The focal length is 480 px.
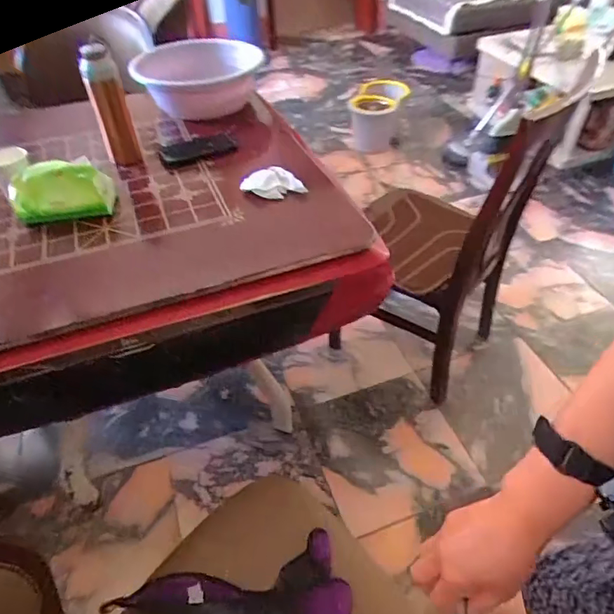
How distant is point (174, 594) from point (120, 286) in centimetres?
52.9

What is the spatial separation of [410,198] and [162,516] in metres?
1.19

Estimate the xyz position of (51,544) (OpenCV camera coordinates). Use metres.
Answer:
(-0.675, 0.627, 1.257)

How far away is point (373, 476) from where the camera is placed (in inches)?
53.64

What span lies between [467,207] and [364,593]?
211.9 cm

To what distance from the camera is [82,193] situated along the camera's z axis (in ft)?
2.83

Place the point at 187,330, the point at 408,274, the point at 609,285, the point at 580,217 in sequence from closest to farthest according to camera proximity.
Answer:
the point at 187,330 < the point at 408,274 < the point at 609,285 < the point at 580,217

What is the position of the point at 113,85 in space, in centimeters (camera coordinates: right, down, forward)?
(-36.7, -42.0, 90.4)

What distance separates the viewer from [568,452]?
39.1cm

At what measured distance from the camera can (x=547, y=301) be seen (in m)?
1.90

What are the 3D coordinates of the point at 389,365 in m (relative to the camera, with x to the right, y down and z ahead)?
(0.287, 0.204, 1.660)

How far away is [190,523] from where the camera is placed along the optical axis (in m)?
1.31

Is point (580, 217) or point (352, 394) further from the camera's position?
point (580, 217)

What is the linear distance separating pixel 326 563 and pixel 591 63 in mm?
1244

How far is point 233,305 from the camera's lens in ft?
2.52

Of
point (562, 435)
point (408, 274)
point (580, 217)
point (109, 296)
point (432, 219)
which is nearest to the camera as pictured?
point (562, 435)

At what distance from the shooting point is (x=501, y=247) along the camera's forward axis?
1.36 meters

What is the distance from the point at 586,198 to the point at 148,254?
8.082 feet

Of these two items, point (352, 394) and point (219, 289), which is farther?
point (352, 394)

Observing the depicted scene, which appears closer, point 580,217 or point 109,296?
point 109,296

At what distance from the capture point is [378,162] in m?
2.76

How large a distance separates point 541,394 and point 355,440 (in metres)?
0.65

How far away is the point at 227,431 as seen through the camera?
1.50 meters
